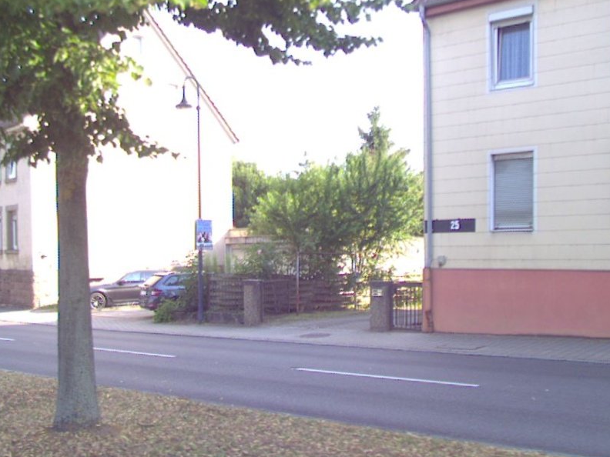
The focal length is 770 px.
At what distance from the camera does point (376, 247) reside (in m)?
25.5

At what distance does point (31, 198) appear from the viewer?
95.7 ft

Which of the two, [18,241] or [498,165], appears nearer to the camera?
[498,165]

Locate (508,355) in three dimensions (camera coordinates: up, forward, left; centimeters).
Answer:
(-218, 1363, -358)

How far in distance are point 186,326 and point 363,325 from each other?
16.8ft

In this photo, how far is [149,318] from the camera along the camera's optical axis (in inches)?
973

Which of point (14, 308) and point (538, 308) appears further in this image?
point (14, 308)

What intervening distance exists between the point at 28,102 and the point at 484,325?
43.0 feet

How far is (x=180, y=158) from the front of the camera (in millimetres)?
4802

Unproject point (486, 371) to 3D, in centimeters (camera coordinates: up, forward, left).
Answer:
(-212, 1172, -275)

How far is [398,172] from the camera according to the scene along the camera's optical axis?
2471 centimetres

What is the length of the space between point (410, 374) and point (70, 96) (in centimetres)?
793

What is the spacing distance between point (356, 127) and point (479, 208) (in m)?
42.8

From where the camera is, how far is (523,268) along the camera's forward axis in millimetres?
15916

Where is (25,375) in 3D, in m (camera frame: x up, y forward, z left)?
(-1.97, 10.29, 3.84)

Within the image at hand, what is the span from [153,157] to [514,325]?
12367 millimetres

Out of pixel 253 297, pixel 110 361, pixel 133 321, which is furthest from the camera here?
pixel 133 321

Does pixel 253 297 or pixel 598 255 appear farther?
pixel 253 297

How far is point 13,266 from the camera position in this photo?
30.5 metres

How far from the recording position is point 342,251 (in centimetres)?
2463

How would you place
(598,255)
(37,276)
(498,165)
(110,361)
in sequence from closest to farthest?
(110,361)
(598,255)
(498,165)
(37,276)

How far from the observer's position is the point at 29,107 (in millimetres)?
4895

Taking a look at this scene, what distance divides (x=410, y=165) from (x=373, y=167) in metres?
1.77
